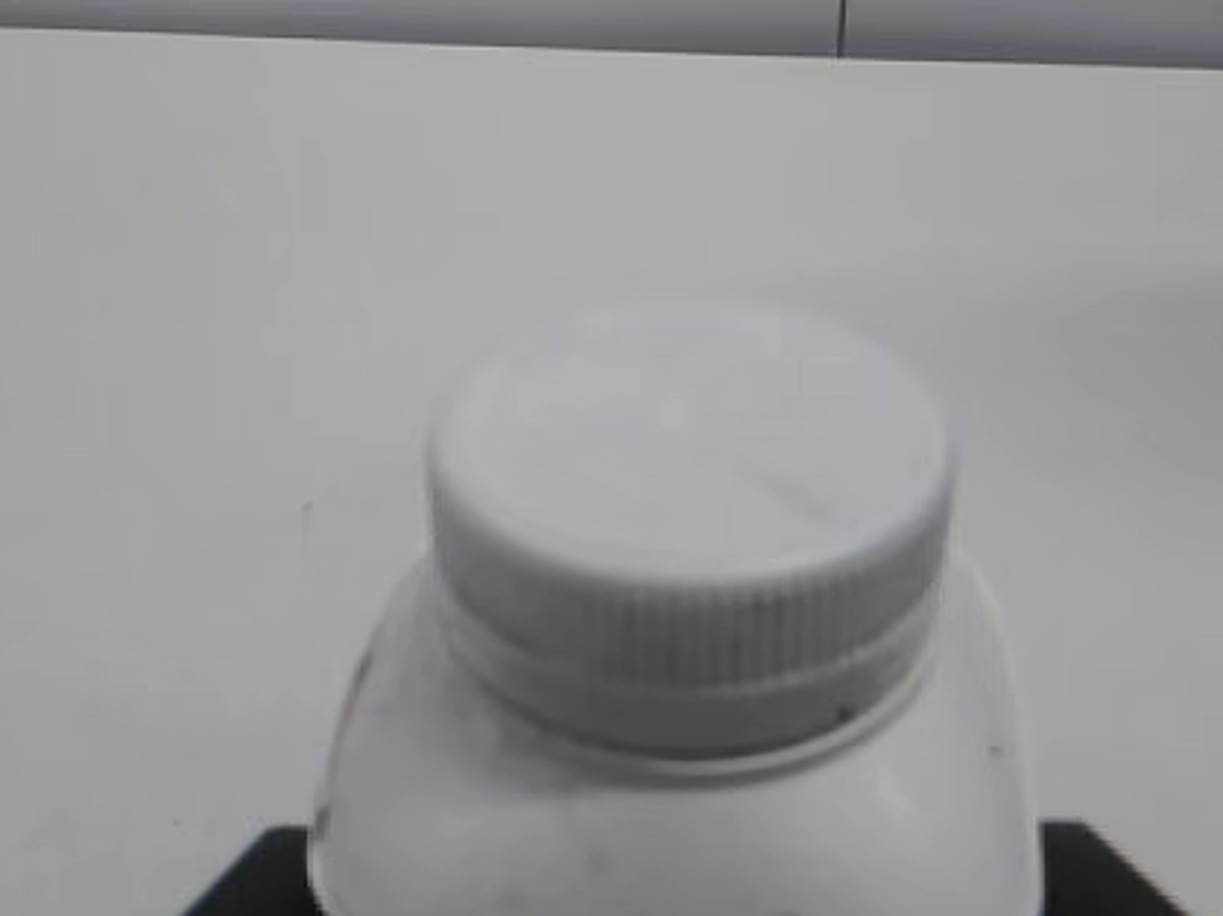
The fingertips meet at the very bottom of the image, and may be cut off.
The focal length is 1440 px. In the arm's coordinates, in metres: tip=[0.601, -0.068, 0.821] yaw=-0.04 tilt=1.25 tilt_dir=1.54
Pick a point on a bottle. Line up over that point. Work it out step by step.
Bottle: pixel (671, 867)
Spot straight below the gripper: (668, 890)
Gap right in the picture ≈ 0.001 m
Gap up in the picture ≈ -0.013 m
Picture right, in the arm's axes = (cos(yaw), sin(yaw)) = (cos(-0.04), sin(-0.04)) = (0.999, -0.040)
Picture up, in the arm's axes = (-sin(yaw), cos(yaw)) = (0.040, 0.999)
Move = gap right × picture right + gap up × picture up = 0.001 × (0.999, -0.040) + (-0.013) × (0.040, 0.999) = (0.000, -0.013) m
Target = tip + move = (0.601, -0.068) + (0.000, -0.013) = (0.601, -0.081) m
Distance to move = √(0.000² + (-0.013)²) = 0.013 m
Lined up before moving (within 0.02 m)? 0.013 < 0.02, so yes
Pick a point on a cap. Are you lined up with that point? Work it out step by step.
Cap: pixel (691, 516)
Spot straight below the gripper: (668, 890)
Gap right in the picture ≈ 0.002 m
Gap up in the picture ≈ -0.001 m
Picture right, in the arm's axes = (cos(yaw), sin(yaw)) = (cos(-0.04), sin(-0.04)) = (0.999, -0.040)
Picture up, in the arm's axes = (-sin(yaw), cos(yaw)) = (0.040, 0.999)
Move = gap right × picture right + gap up × picture up = 0.002 × (0.999, -0.040) + (-0.001) × (0.040, 0.999) = (0.002, -0.001) m
Target = tip + move = (0.601, -0.068) + (0.002, -0.001) = (0.603, -0.069) m
Distance to move = √(0.002² + (-0.001)²) = 0.002 m
Lined up (within 0.02 m)? 0.002 < 0.02, so yes
